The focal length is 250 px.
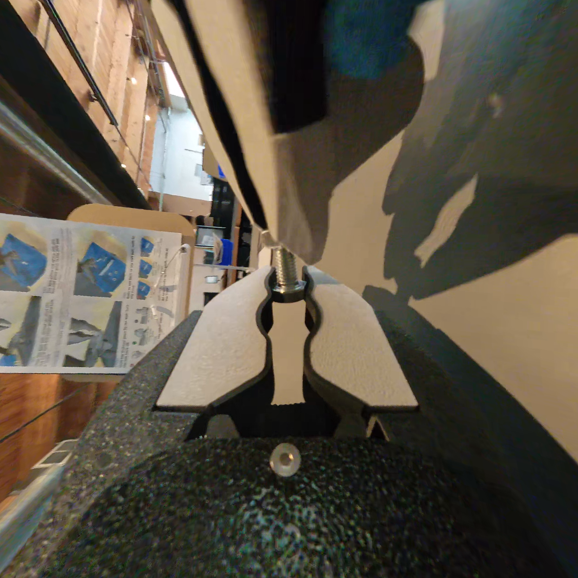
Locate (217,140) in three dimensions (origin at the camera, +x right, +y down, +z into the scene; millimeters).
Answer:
(-26, -55, 94)

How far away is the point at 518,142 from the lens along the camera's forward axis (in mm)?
79

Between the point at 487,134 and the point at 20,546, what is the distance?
470.8cm

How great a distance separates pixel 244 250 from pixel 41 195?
335.5 centimetres

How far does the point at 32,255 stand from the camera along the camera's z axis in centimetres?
46.0

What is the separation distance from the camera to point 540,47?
0.075 metres

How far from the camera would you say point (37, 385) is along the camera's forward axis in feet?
12.061

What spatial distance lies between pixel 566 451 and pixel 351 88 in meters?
0.106

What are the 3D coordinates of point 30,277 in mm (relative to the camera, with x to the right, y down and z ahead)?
(-474, -20, 459)

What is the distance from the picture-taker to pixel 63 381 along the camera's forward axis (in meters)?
3.921

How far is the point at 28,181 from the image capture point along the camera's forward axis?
306.4cm

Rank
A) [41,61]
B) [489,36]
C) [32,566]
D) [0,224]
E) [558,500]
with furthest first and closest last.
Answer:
1. [41,61]
2. [0,224]
3. [489,36]
4. [558,500]
5. [32,566]

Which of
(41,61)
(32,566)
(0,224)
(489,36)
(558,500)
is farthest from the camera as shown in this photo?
(41,61)

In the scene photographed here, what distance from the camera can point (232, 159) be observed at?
95 mm

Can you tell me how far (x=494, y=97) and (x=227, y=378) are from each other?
0.128m

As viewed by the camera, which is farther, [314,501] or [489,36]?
[489,36]

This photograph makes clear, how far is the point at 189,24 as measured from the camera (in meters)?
0.071

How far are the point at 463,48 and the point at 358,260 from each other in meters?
0.102

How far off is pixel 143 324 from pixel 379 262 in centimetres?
49.2

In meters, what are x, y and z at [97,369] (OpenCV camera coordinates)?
(-0.360, 0.152, 0.467)

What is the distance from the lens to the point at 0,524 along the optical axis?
248.0 cm

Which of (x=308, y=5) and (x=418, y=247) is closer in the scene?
(x=308, y=5)
